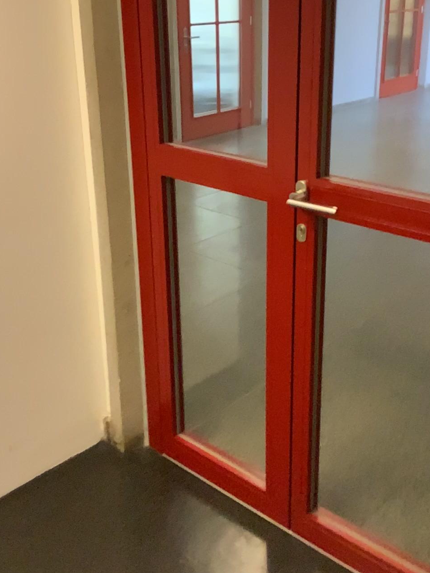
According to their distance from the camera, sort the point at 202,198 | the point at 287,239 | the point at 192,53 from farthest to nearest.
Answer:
the point at 202,198 → the point at 192,53 → the point at 287,239

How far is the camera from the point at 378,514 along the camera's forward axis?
2212mm

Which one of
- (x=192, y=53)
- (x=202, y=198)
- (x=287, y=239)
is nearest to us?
(x=287, y=239)

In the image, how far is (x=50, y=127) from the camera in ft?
6.88

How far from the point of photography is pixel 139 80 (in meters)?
1.99

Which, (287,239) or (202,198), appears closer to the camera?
(287,239)

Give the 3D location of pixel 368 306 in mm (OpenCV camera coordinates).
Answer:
(774, 101, 3580)

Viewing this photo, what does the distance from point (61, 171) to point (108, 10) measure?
0.50 m

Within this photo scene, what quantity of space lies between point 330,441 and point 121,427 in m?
0.74

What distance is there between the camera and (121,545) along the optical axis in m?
2.11

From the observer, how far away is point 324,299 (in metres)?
3.67

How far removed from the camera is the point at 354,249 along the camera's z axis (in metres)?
4.27

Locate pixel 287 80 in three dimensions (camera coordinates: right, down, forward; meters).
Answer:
(0.17, -0.48, 1.63)

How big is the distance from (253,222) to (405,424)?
98 cm

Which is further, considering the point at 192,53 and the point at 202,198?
the point at 202,198

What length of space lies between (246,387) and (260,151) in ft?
4.33

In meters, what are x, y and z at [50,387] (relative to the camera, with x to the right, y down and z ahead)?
(-0.53, 0.32, 2.37)

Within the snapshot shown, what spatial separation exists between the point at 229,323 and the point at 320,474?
0.97 metres

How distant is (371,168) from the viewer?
459 cm

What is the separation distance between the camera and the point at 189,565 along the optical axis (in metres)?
2.04

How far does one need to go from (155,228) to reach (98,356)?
547 millimetres

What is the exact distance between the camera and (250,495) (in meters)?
2.22
